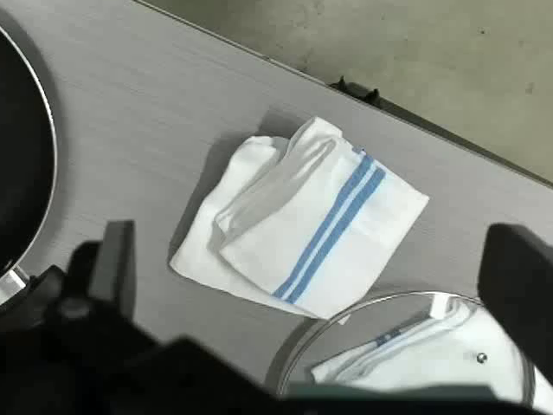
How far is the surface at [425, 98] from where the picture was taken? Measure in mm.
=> 1446 mm.
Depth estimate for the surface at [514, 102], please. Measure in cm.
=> 148.9 cm.
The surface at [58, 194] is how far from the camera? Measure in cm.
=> 51.5 cm.
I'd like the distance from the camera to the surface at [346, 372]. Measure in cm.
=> 62.7 cm.
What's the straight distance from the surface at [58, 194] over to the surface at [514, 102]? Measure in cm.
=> 122.2 cm.
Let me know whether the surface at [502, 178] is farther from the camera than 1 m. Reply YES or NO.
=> NO.
